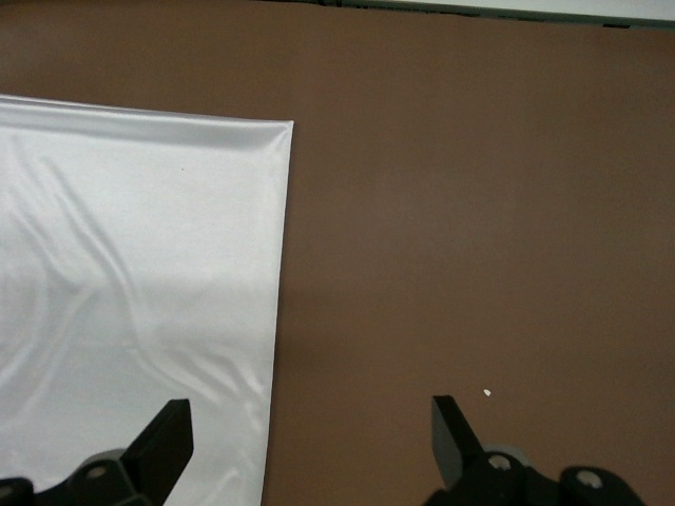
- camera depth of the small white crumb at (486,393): 56.8 centimeters
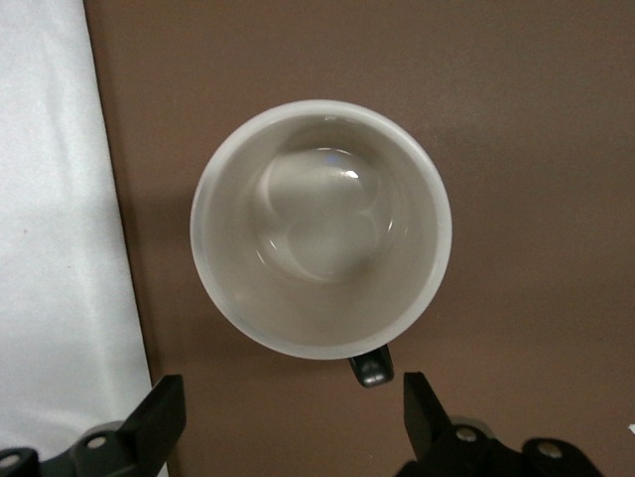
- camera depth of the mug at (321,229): 22.2 centimeters
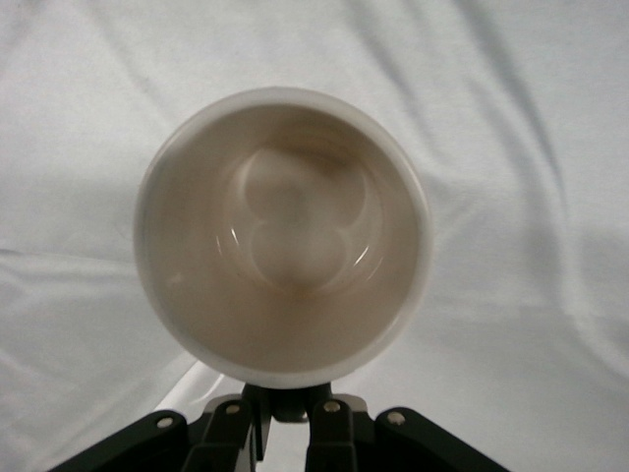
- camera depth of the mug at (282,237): 19.4 centimeters
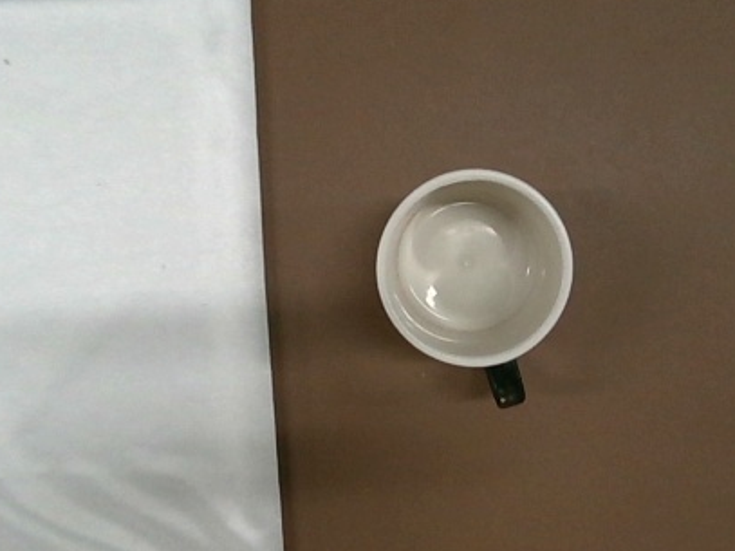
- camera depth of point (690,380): 40.9 centimeters
